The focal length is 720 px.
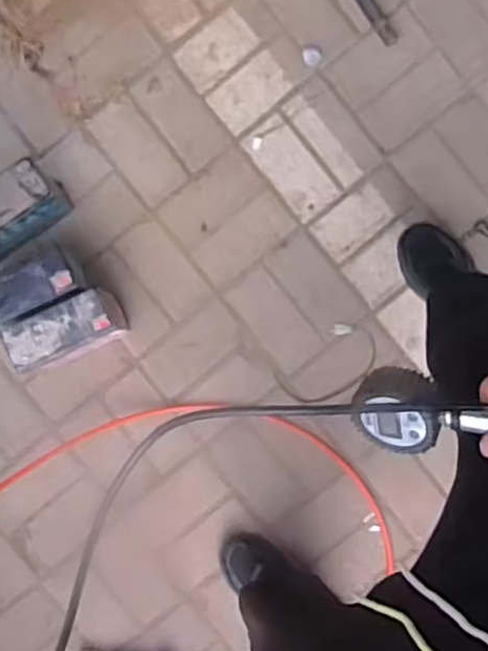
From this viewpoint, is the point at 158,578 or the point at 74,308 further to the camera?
the point at 158,578

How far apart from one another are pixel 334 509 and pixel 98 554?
0.447 m

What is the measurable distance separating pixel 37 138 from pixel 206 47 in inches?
13.49

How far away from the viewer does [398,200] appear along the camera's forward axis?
1.338m

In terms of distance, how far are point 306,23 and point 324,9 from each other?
0.039 meters

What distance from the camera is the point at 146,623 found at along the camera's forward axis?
4.263ft

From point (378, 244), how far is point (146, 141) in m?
0.455

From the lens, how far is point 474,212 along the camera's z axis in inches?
52.53

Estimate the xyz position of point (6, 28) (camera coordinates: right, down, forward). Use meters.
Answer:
(-0.414, -0.512, 1.317)

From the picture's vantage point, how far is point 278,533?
129.9 centimetres

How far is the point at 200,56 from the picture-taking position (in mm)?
1348

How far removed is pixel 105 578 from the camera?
1.297 meters

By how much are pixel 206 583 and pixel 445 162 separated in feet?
2.886

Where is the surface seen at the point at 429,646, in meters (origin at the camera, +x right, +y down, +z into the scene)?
(0.144, 0.248, 0.539)

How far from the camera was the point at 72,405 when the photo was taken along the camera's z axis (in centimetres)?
132.7

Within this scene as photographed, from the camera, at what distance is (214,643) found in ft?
4.210

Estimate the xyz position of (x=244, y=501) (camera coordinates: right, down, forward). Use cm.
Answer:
(0.1, 32.4, 130.3)

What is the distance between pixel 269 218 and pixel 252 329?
20.2cm

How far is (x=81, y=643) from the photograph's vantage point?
128.0 centimetres

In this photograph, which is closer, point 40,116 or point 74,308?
point 74,308
